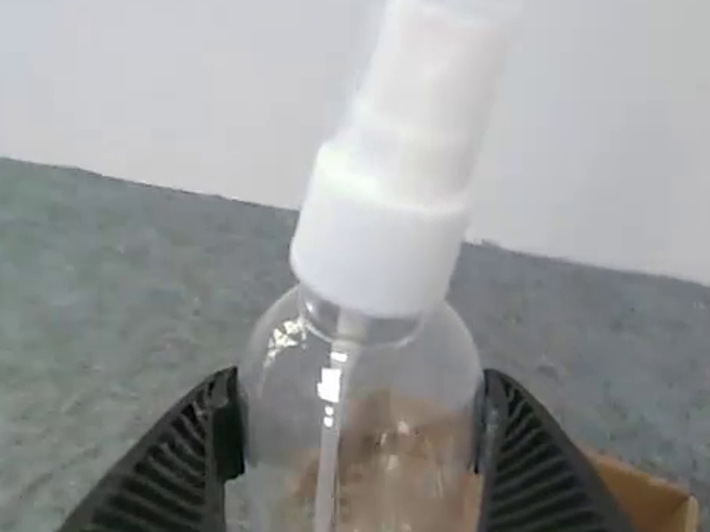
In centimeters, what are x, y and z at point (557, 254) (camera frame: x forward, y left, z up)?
(54.7, -16.1, 0.9)

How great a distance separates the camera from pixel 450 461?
126 mm

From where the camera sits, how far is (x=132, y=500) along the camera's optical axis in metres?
0.10

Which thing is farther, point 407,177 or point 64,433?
point 64,433

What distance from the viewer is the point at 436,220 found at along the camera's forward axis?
0.10m

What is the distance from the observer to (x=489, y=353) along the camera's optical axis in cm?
44.3

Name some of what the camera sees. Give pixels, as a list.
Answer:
- clear bottle (372, 405)

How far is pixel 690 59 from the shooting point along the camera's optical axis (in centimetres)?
42.2

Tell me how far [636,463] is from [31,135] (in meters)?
0.55

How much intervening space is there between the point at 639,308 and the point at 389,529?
0.39m

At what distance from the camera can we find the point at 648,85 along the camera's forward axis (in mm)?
442

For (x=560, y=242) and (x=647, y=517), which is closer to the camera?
(x=647, y=517)

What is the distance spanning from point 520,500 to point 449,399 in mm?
28

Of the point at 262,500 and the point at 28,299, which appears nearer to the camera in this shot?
the point at 262,500

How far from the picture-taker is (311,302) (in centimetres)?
11.5

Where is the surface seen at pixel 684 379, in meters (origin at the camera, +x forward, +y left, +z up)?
(0.424, -0.203, -0.070)

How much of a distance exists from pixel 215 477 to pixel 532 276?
0.42 meters

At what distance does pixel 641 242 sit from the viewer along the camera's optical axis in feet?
1.72
